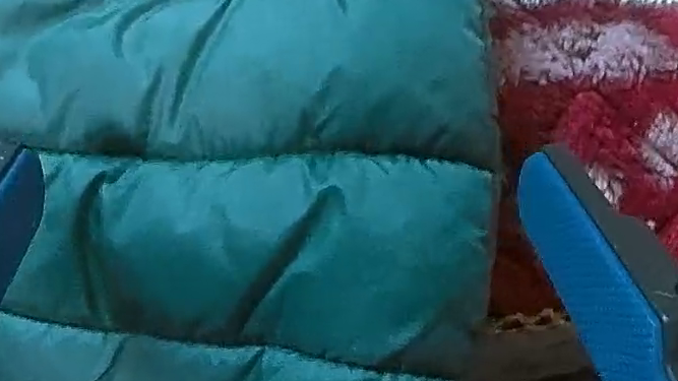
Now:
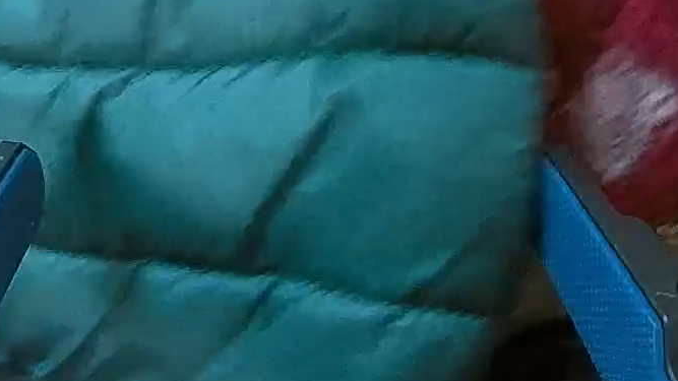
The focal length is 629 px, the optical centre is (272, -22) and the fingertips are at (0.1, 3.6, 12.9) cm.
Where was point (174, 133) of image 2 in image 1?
[170, 218]
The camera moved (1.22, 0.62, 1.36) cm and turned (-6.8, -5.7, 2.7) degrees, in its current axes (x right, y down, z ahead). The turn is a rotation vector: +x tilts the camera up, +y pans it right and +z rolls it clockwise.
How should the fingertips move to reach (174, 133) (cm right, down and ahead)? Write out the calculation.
In image 1: (170, 218)
Lens distortion: large, but it has little effect on this depth
Corrected for the turn = (170, 218) rotated by (6.8, 5.7, -2.7) degrees = (245, 137)
Disparity in x = 245 − 174 = 71 px
Pixels from centre = 245 − 272 = -27 px
Depth = (focal length × move right − pixels from centre × move ahead) / disparity = (629 × 1.22 − (-27) × 1.36) / 71 = (767.38 − (-36.72)) / 71 = 804.1 / 71 = 11.3 cm
Right of the camera = (x − centre x) × depth / focal length = (174 − 272) × 11.3 / 629 = -1.8 cm
Down from the camera = (y − centre y) × depth / focal length = (133 − (-22)) × 11.3 / 629 = 2.8 cm
Offset = (right, down, depth) − fingertips = (-1.8, 2.8, 11.3) − (0.1, 3.6, 12.9) = (-1.9, -0.8, -1.6) cm
Between the fingers? maybe
